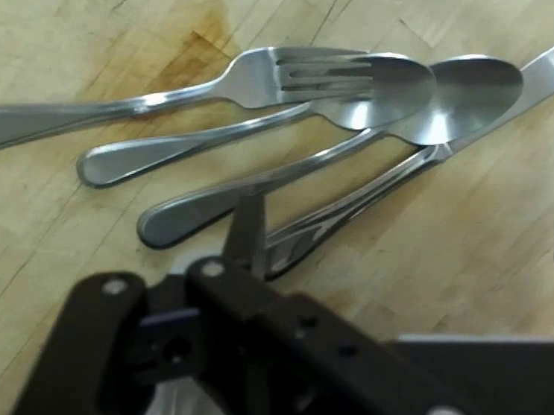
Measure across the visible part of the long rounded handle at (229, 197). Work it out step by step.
Real size ≈ 13.0 cm
Edge pixels: (139, 236), (383, 132)
Size in pixels = √((383 - 139)² + (236 - 132)²) = 265 px
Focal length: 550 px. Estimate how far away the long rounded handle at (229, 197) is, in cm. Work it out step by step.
Distance from the camera = focal length × real size / size in pixels = 550 × 13.0 / 265 = 27.0 cm
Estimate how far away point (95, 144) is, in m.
0.248
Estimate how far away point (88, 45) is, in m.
0.231
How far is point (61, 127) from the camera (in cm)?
24.1
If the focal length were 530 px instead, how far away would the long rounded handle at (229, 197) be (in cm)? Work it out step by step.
Distance from the camera = focal length × real size / size in pixels = 530 × 13.0 / 265 = 26.0 cm
